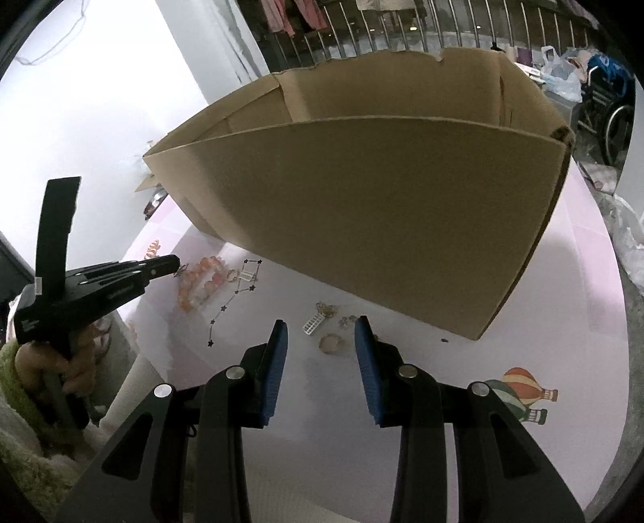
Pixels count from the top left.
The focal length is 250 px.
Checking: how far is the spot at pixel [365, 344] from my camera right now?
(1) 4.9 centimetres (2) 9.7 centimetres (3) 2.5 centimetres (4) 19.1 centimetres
2
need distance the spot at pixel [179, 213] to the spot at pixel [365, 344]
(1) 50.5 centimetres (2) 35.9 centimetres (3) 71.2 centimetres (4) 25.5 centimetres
2
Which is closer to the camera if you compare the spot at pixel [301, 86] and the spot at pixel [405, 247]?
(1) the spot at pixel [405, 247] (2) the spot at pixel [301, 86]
1
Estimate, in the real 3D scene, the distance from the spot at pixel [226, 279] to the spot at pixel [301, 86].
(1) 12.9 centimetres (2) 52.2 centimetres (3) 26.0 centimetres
3
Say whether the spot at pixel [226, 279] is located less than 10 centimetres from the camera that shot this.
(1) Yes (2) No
2
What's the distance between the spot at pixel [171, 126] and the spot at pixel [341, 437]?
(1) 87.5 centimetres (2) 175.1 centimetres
2
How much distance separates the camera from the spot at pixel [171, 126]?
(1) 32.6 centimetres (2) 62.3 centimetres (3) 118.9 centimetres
3
